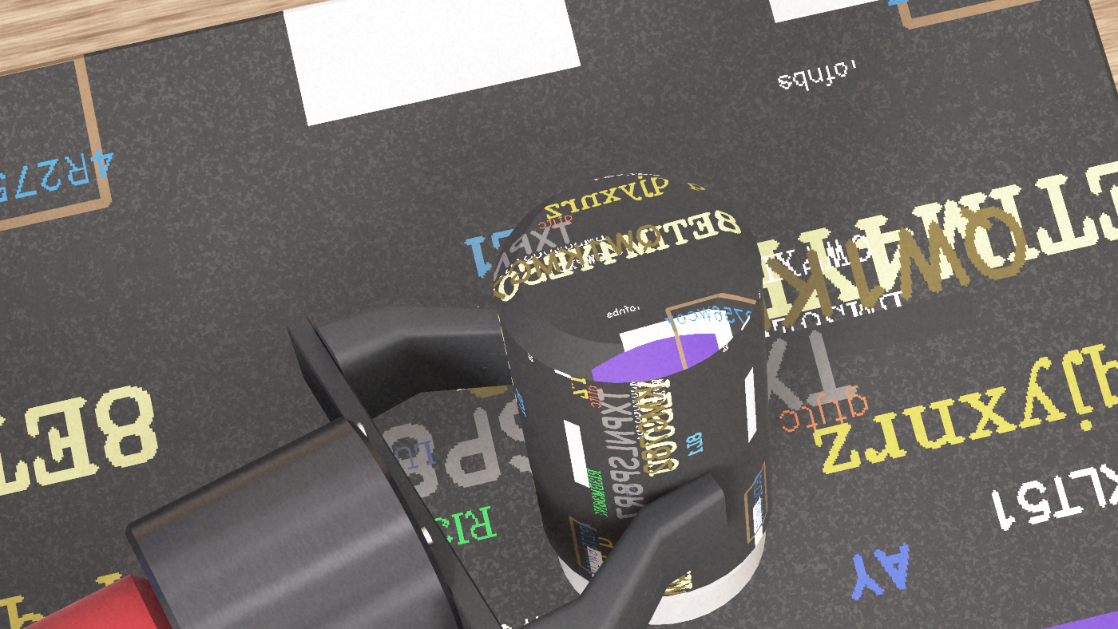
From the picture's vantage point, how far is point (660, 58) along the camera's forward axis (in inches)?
25.26

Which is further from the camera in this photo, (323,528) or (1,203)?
(1,203)

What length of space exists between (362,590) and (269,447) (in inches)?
6.37

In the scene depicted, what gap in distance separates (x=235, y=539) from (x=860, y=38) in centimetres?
28.1

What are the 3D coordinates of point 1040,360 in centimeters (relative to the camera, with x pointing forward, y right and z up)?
(62.1, 14.3, -1.4)

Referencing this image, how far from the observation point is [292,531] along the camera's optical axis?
0.46 metres

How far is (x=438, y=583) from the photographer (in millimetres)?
464

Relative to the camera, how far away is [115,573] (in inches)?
23.80

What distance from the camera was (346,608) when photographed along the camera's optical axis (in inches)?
18.01

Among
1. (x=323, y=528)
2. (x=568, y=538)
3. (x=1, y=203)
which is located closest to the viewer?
(x=323, y=528)

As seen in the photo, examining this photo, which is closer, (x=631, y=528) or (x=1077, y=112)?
(x=631, y=528)

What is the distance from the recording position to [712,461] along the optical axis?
0.48 meters

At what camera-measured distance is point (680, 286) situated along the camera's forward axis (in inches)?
17.92

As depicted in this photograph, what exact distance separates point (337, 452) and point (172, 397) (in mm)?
158

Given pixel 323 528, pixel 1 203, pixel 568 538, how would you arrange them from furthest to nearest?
pixel 1 203, pixel 568 538, pixel 323 528

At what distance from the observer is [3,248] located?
626 millimetres

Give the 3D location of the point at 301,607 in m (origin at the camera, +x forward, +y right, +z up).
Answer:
(0.455, -0.056, -0.064)

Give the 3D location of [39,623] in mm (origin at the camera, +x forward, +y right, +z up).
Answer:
(469, -117, -70)

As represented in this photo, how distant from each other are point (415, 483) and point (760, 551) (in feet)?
0.39

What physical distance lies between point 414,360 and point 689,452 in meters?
0.08

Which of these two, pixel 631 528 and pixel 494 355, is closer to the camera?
pixel 631 528

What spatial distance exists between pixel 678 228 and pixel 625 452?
52 millimetres

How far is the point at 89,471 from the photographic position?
611 mm
